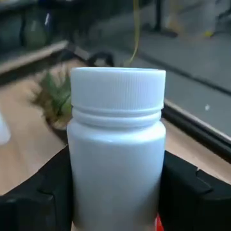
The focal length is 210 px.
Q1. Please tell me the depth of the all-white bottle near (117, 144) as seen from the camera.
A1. about 6.8 centimeters

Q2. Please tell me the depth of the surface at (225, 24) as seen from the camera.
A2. about 295.5 centimeters

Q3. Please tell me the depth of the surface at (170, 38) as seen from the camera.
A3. about 289.7 centimeters

